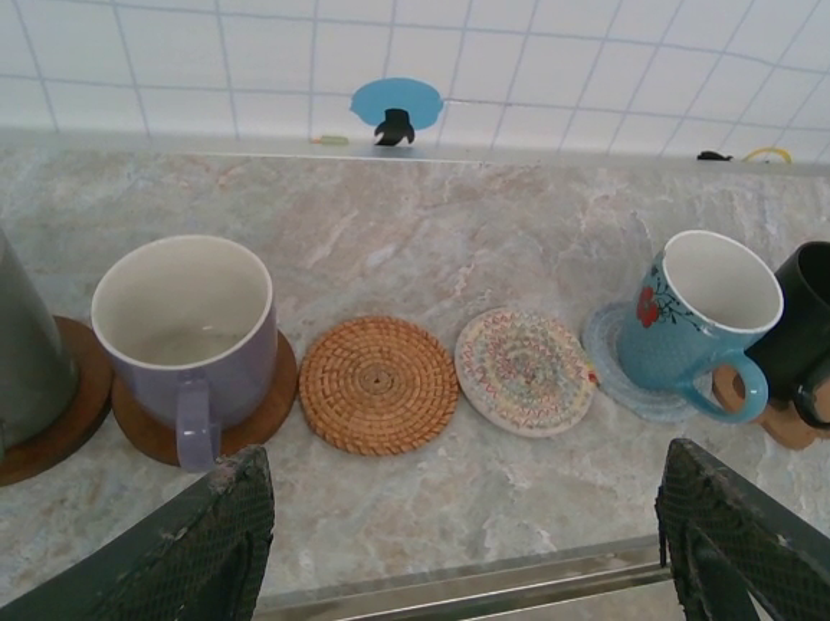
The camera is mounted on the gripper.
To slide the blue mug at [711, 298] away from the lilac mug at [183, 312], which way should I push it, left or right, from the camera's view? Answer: right
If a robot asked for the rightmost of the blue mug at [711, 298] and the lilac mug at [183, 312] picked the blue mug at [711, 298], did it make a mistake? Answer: no
